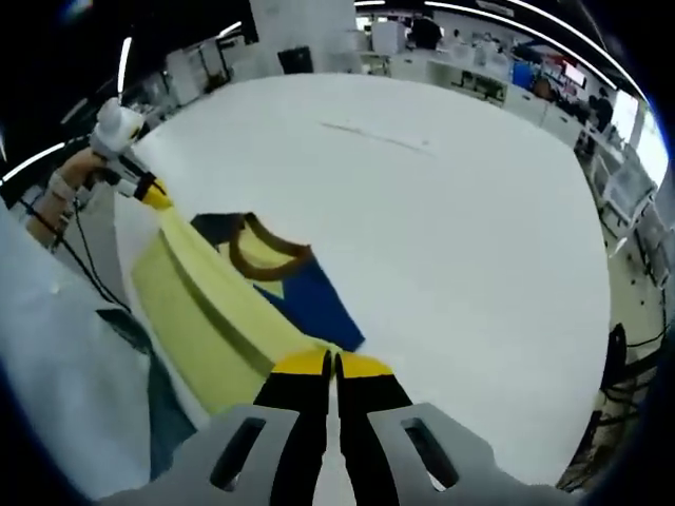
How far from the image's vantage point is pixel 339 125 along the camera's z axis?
470 mm

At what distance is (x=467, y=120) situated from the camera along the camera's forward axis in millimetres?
457

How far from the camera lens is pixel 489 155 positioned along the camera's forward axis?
1.169 ft

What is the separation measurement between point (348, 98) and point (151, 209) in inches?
25.94

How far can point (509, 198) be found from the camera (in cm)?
28.4

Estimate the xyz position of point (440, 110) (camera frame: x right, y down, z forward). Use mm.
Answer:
(312, -418, 499)

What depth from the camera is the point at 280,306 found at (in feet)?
0.779

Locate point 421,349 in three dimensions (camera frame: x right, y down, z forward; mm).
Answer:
(86, 94, 192)

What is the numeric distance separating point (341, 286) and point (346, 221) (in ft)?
0.306

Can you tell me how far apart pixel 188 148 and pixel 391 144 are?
2.176 feet

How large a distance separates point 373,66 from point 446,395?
3362 mm

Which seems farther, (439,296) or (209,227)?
(209,227)

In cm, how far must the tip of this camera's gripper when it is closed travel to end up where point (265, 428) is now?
8.4

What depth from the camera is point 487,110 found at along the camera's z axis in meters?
0.517

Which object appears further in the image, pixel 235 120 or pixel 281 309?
pixel 235 120

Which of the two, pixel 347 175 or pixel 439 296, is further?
pixel 347 175

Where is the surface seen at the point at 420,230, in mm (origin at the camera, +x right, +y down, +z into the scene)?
(112, -30, 271)

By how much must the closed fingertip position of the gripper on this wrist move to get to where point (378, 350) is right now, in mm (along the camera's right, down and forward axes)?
(32, 39, 72)

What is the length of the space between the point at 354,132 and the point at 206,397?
0.535 meters

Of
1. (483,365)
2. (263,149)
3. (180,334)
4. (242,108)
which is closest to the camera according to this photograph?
(483,365)

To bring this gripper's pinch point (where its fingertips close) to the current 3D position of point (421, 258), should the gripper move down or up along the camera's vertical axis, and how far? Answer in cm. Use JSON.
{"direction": "up", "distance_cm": 4.9}

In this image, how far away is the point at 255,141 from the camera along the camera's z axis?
48.6 centimetres

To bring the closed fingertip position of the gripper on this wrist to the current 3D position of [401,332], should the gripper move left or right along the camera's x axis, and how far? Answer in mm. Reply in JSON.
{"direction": "right", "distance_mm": 56}

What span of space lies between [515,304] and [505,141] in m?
0.456

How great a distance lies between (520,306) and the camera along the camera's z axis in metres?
0.191

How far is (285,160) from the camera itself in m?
0.407

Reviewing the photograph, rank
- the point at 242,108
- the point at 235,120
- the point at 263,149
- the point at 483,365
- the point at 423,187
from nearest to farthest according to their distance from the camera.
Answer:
the point at 483,365 → the point at 423,187 → the point at 263,149 → the point at 235,120 → the point at 242,108
